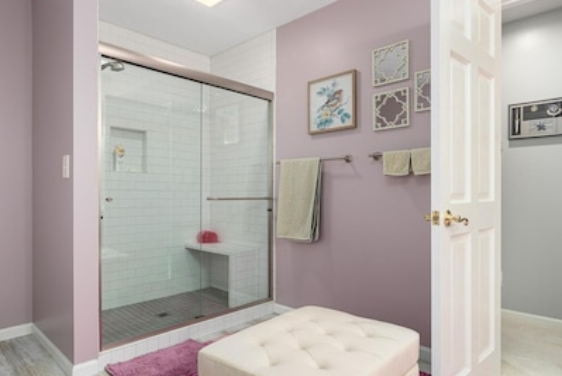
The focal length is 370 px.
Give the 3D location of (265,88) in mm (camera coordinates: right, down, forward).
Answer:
(-155, -896, 3362)

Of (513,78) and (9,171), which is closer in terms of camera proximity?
(9,171)

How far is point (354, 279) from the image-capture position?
273cm

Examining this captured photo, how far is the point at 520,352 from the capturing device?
2523mm

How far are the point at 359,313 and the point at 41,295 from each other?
7.35 feet

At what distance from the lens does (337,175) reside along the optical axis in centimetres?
285

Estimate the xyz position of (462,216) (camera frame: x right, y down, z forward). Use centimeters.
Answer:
(79, 13, 171)

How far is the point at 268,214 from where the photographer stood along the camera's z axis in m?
3.31

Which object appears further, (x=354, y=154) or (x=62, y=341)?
(x=354, y=154)

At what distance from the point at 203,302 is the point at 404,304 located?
1464 mm

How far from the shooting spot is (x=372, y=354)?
1413 mm

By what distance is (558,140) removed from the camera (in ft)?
9.97

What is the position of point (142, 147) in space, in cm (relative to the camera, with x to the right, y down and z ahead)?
(-98, -29, 255)

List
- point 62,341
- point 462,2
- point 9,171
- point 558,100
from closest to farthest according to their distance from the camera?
1. point 462,2
2. point 62,341
3. point 9,171
4. point 558,100

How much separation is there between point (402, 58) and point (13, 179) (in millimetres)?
2826

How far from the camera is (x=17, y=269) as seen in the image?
2527mm

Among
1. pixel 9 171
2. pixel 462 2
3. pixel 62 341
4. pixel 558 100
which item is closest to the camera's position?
pixel 462 2

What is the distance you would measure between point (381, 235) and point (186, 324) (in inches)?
59.6

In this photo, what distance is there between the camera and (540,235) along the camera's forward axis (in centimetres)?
310

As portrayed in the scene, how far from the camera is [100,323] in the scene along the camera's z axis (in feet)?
7.05

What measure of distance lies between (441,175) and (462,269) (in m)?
0.48

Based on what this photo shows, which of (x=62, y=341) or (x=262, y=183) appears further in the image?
(x=262, y=183)

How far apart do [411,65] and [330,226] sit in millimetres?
1238
